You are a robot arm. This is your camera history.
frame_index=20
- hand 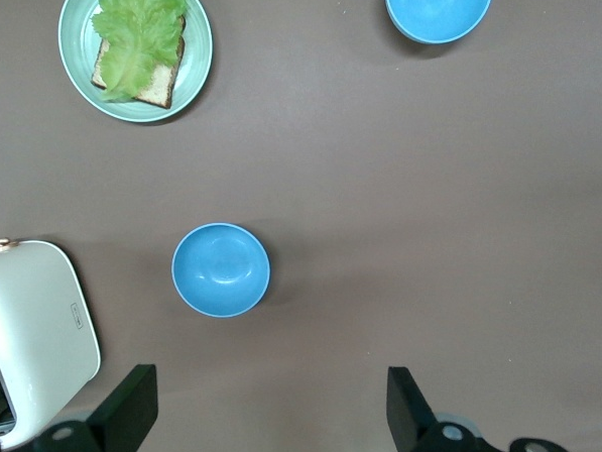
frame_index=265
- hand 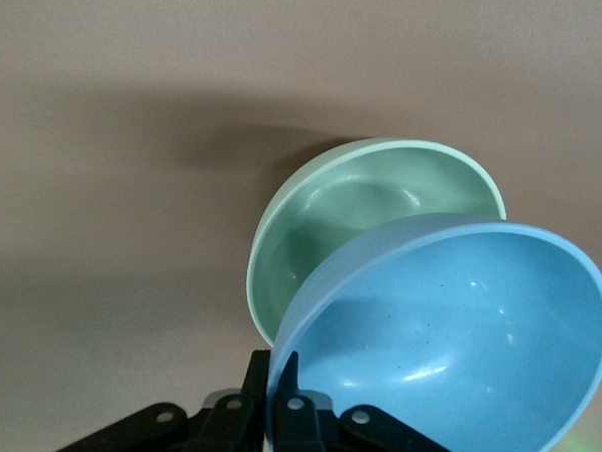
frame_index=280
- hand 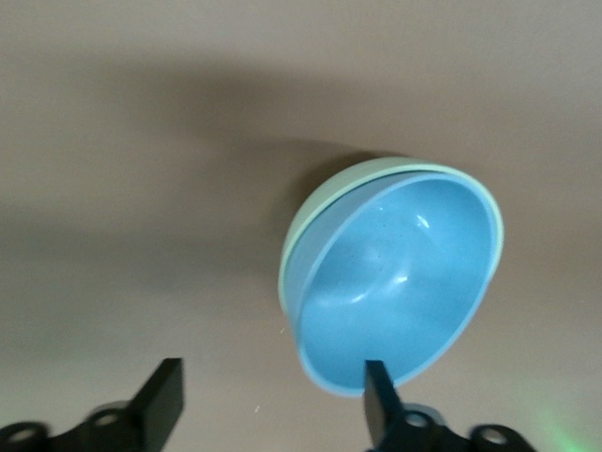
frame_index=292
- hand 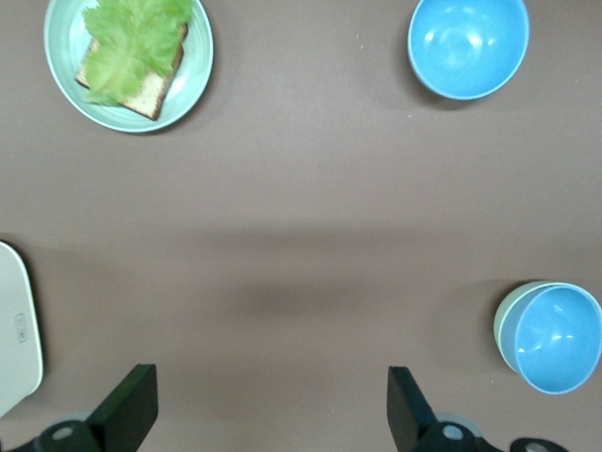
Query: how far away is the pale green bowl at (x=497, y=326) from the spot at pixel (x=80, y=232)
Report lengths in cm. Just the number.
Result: 58.0
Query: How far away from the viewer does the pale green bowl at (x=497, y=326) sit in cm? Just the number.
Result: 52.2
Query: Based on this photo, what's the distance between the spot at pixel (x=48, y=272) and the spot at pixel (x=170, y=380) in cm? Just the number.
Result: 23.0
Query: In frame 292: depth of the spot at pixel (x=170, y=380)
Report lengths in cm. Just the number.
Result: 56.6
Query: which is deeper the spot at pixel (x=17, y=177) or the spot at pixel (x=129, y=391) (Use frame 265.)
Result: spot at pixel (x=129, y=391)
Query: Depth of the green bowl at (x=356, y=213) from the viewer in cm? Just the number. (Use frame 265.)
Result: 22.6
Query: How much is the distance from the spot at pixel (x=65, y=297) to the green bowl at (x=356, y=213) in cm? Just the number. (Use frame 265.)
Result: 17.6
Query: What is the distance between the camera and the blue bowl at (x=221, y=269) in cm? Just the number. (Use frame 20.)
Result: 58.4
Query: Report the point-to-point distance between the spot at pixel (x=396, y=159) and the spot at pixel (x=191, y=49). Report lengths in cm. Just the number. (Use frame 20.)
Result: 32.7
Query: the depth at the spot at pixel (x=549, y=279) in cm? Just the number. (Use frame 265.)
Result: 14.9
